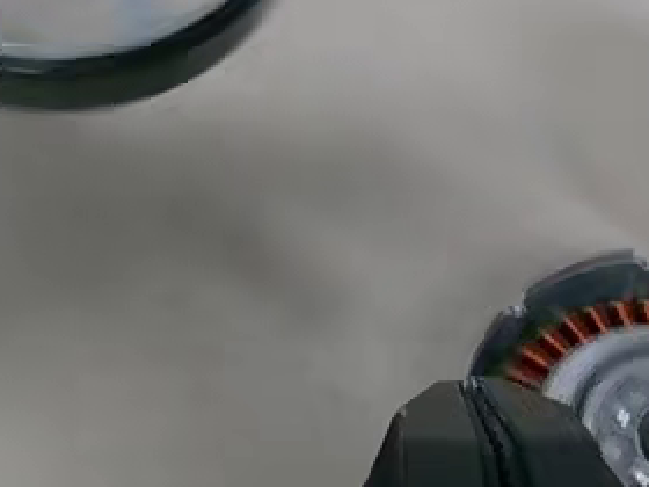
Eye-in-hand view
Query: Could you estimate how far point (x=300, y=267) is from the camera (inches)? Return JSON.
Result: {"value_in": 9.0}
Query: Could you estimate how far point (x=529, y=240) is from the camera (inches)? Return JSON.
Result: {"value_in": 9.3}
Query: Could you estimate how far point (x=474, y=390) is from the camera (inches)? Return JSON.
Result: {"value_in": 3.5}
